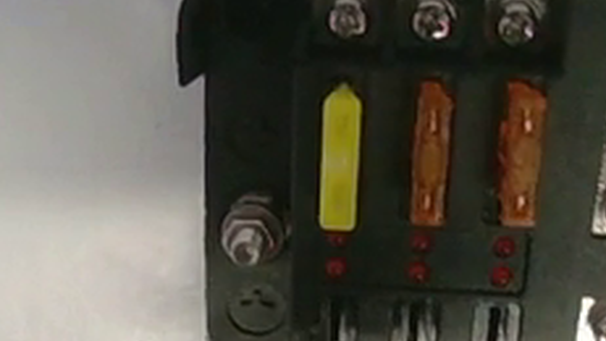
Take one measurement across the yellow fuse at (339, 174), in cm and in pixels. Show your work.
Actual size ≈ 2.1 cm
Opposite edges: (338, 229), (342, 85)
Size in pixels = √((342 - 338)² + (229 - 85)²) = 144 px
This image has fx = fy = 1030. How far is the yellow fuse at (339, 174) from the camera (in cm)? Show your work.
Depth = focal length · actual size / size in pixels = 1030 · 2.1 / 144 = 15.0 cm
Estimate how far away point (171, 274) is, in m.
0.187
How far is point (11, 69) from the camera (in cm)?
17.7
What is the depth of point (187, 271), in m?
0.187
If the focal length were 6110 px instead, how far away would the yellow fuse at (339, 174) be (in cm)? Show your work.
Depth = focal length · actual size / size in pixels = 6110 · 2.1 / 144 = 89.1 cm
